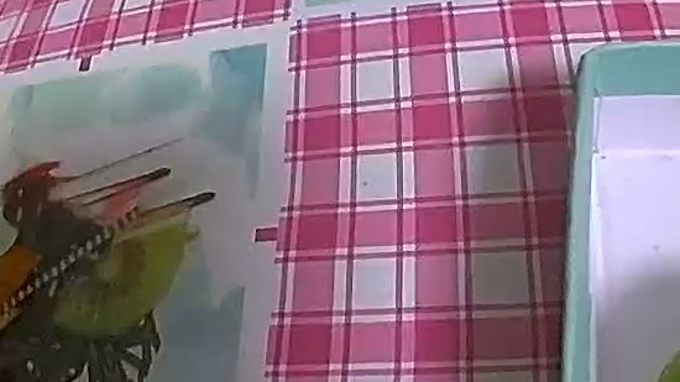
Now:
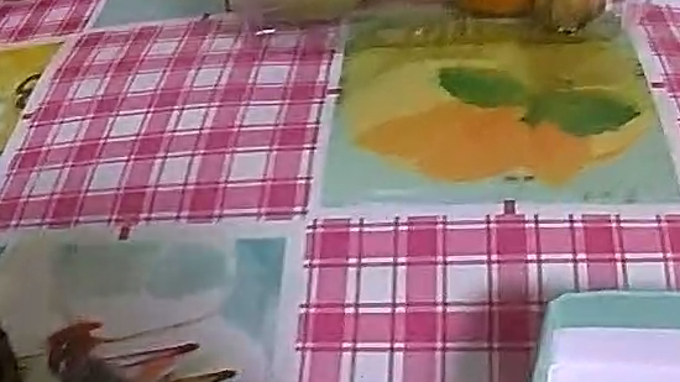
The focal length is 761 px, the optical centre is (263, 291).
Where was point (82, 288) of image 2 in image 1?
[40, 128]
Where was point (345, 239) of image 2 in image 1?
[335, 36]
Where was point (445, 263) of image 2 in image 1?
[455, 51]
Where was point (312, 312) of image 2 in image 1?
[302, 117]
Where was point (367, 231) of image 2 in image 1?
[361, 25]
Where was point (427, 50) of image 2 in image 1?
out of view
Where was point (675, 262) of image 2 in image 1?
out of view
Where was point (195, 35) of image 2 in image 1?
out of view
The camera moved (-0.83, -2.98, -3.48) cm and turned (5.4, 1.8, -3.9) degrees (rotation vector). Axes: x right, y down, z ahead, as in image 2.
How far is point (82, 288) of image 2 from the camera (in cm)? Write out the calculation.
In image 1: (40, 128)
Lens distortion: too large to triangulate
Estimated depth ≈ 24.1 cm
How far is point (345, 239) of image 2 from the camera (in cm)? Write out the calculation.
In image 1: (335, 36)
Lens distortion: too large to triangulate
Estimated depth ≈ 22.5 cm
